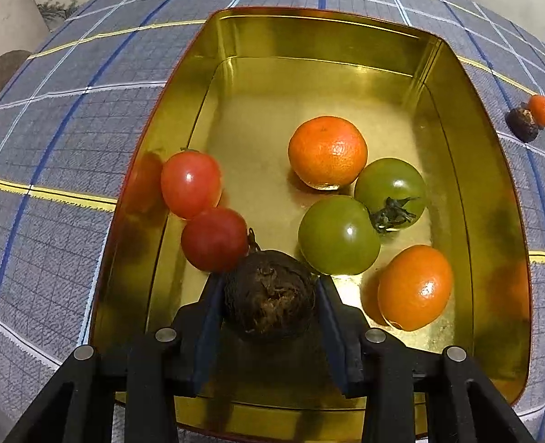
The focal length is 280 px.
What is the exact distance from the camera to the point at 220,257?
11.7 centimetres

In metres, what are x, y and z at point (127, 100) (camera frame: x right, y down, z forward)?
(-0.117, -0.097, 0.189)

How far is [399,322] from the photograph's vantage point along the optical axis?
0.345 feet

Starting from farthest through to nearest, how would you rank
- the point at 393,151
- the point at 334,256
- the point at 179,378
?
1. the point at 393,151
2. the point at 334,256
3. the point at 179,378

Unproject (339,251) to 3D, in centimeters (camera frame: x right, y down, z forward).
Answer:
(2.7, 1.2, 10.9)

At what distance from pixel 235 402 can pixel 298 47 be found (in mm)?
235

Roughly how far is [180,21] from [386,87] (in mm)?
230

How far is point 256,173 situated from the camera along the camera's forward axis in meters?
0.158

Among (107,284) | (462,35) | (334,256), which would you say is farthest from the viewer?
(462,35)

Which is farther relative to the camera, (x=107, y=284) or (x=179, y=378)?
(x=107, y=284)

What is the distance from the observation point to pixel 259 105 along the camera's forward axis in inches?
7.01

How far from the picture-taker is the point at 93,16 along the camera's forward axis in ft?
0.919

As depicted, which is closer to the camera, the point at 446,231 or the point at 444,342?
the point at 444,342

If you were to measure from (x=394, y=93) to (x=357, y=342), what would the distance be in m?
0.187

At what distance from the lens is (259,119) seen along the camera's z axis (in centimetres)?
17.3

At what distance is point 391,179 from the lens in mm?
120

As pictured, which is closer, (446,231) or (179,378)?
(179,378)

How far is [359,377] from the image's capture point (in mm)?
64

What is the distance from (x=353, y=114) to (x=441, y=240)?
3.96 inches

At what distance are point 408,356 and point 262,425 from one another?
0.083 metres

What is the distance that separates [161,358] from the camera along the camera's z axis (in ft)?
0.213

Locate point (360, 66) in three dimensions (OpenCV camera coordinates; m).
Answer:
(0.072, -0.125, 0.194)

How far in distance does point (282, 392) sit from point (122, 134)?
0.192m
